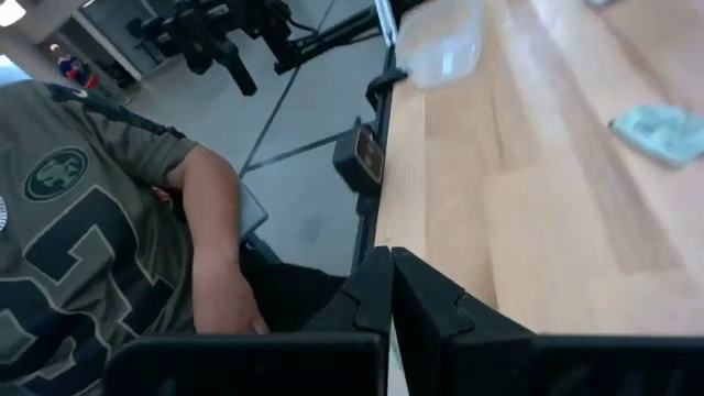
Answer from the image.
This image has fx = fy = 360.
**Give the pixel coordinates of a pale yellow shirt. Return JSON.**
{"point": null}

**Give a pixel on the olive shirt, and its distance along the optical axis in cm. Return JSON.**
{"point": [89, 221], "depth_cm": 47.4}

